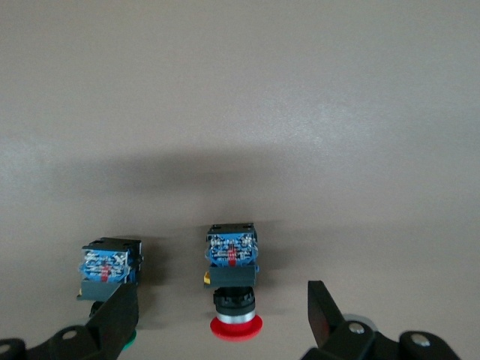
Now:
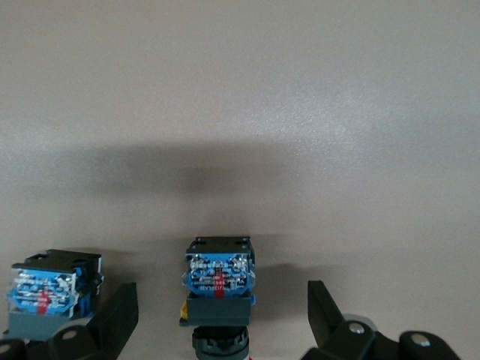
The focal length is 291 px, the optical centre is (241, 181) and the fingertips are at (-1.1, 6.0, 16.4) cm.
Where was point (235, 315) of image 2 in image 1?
[244, 278]
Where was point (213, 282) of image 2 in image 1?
[227, 254]
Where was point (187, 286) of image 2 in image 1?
[208, 258]
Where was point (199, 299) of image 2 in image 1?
[218, 267]
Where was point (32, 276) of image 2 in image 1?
[96, 254]
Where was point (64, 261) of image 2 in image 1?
[117, 244]
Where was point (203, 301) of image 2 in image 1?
[220, 269]
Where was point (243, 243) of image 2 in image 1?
[248, 227]
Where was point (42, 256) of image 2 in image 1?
[99, 241]
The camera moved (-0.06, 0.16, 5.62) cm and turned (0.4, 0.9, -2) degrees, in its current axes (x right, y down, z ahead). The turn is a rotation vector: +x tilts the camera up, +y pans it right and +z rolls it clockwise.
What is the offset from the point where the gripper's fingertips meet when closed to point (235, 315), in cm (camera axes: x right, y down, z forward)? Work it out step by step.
Same point in image 1: (244, 278)
Lens distortion: small
Corrected for the turn = (244, 278) rotated by (-0.4, -0.9, 2) degrees = (236, 280)
Disparity in y = 280 − 315 = -35 px
Pixels from centre = 280 − 181 = 99 px
Depth = (focal length × move down − pixels from centre × move ahead) / disparity = (291 × 0.16 − 99 × 5.62) / (-35) = (46.56 − 556.38) / (-35) = -509.82 / (-35) = 14.6 cm
Right of the camera = (x − centre x) × depth / focal length = (235 − 241) × 14.6 / 291 = -0.3 cm
Down from the camera = (y − centre y) × depth / focal length = (315 − 181) × 14.6 / 291 = 6.7 cm
Offset = (right, down, depth) − fingertips = (-0.3, 6.7, 14.6) − (-1.1, 6.0, 16.4) = (0.8, 0.7, -1.8) cm
Would the fingertips close on that exact spot? yes
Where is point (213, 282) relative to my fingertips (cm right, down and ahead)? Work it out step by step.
Same point in image 1: (227, 254)
Lens distortion: small
Corrected for the turn = (227, 254) rotated by (-0.4, -0.9, 2) degrees = (220, 256)
Disparity in y = 256 − 282 = -26 px
Pixels from centre = 256 − 181 = 75 px
Depth = (focal length × move down − pixels from centre × move ahead) / disparity = (291 × 0.16 − 75 × 5.62) / (-26) = (46.56 − 421.5) / (-26) = -374.94 / (-26) = 14.4 cm
Right of the camera = (x − centre x) × depth / focal length = (213 − 241) × 14.4 / 291 = -1.4 cm
Down from the camera = (y − centre y) × depth / focal length = (282 − 181) × 14.4 / 291 = 5.0 cm
Offset = (right, down, depth) − fingertips = (-1.4, 5.0, 14.4) − (-1.1, 6.0, 16.4) = (-0.3, -1.0, -2.0) cm
Would the fingertips close on that exact spot? maybe
